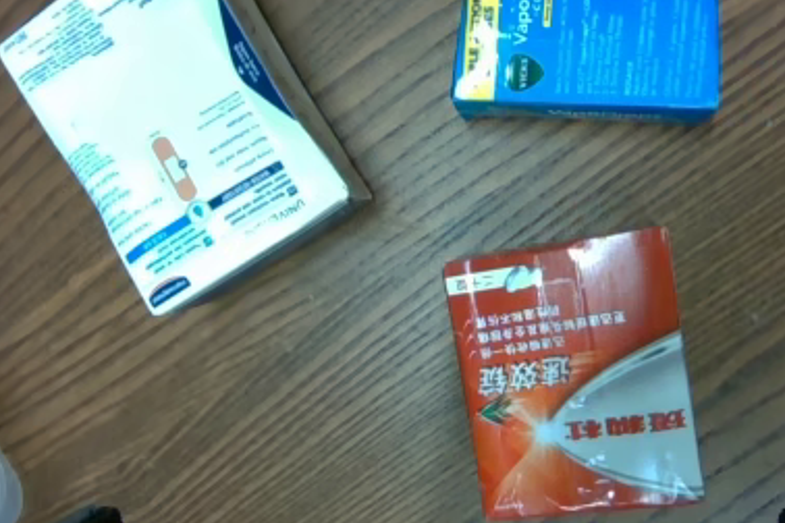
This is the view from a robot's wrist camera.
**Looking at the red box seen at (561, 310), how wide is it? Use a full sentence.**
Measured across, the red box seen at (561, 310) comes to 6.9 centimeters.

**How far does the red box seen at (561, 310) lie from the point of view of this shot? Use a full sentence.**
The red box seen at (561, 310) has a depth from the camera of 21.3 centimeters.

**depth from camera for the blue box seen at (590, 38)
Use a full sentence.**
The depth of the blue box seen at (590, 38) is 20.4 centimeters.

